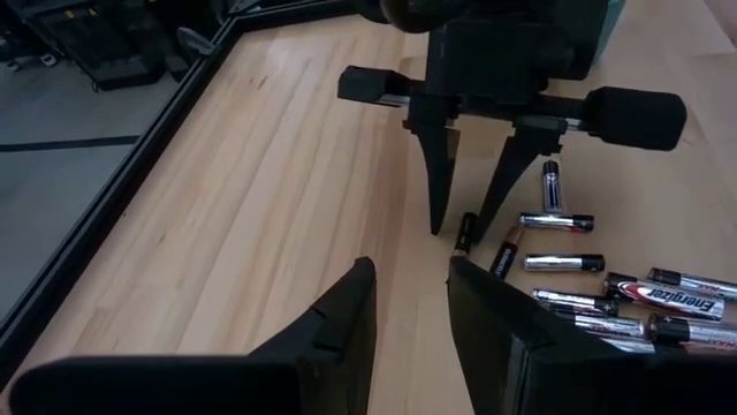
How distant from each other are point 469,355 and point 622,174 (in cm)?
22.9

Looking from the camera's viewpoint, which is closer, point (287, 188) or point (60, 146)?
point (287, 188)

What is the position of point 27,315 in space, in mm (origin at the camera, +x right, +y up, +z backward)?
(-264, -80, -283)

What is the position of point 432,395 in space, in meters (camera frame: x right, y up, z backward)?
(0.033, -0.099, -0.199)

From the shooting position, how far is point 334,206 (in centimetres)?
29.5

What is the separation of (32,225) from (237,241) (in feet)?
7.04

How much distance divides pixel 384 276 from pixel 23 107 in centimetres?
355.0

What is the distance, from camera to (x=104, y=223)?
34.1 centimetres

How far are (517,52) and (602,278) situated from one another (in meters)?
0.14

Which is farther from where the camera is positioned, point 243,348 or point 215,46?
point 215,46

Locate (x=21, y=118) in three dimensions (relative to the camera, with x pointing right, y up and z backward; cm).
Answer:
(-241.2, 63.9, -254.8)

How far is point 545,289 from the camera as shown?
0.21 metres

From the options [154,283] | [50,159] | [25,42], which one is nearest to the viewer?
[154,283]

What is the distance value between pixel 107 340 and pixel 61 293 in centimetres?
7.6

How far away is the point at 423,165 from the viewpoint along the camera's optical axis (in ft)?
0.98

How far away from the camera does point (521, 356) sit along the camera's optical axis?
61mm

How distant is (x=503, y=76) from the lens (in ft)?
0.52

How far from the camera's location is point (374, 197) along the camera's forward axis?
29.1cm

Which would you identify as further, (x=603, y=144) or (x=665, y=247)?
(x=603, y=144)

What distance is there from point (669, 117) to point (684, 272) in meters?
0.09

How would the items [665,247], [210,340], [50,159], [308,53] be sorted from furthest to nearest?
[50,159] > [308,53] > [210,340] > [665,247]

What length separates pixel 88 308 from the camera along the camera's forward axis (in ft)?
0.96

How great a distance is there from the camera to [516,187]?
0.27m
